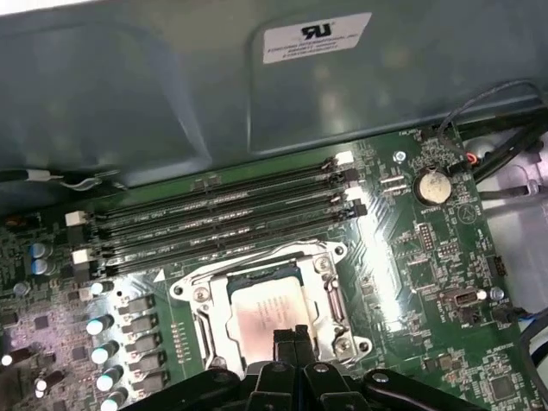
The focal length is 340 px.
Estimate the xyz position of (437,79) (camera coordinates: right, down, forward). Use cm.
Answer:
(7.3, -5.6, 15.2)

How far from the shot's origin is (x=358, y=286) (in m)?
0.199

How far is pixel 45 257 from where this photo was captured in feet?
0.604

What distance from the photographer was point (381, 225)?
8.08 inches

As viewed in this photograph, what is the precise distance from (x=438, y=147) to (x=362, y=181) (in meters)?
0.056

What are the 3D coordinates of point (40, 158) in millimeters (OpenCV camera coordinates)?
(-97, -19, 140)

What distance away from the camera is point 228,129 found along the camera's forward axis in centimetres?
15.4

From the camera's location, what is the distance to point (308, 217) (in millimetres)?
200

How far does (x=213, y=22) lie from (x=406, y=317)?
18.4cm

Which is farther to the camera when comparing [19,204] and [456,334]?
[456,334]

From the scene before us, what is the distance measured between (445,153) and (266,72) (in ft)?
0.498

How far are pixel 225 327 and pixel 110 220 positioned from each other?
0.287ft

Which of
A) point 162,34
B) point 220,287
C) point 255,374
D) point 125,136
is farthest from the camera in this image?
point 220,287

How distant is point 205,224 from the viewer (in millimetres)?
195

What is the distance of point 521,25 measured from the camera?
12.3 centimetres

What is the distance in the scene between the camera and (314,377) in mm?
104

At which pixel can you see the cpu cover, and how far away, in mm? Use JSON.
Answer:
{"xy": [330, 296], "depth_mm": 191}

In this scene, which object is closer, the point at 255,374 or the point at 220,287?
the point at 255,374
